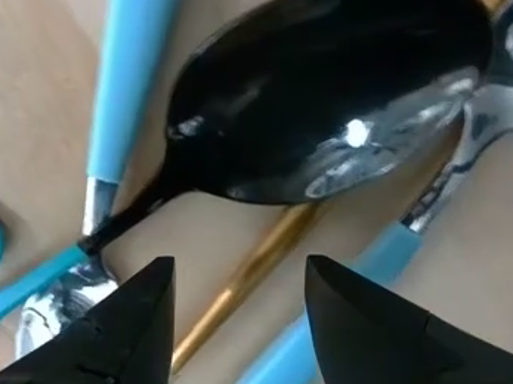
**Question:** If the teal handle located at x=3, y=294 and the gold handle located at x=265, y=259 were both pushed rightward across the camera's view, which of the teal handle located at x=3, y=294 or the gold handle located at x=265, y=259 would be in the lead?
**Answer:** The gold handle

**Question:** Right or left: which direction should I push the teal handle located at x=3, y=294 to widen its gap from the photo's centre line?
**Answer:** Left

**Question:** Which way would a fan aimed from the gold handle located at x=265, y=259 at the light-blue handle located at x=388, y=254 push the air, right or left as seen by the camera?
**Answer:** Right

